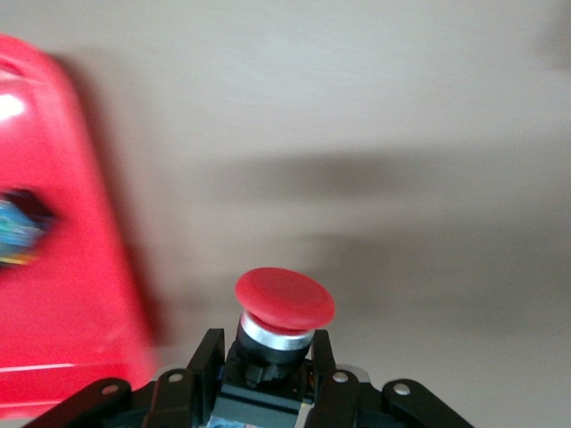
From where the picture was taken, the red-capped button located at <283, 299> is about 5.2 in away.
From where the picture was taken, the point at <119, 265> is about 9.1 in away.
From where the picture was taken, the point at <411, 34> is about 7.9 in away.
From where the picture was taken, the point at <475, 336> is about 9.9 in away.
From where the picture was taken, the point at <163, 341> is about 10.9 in away.
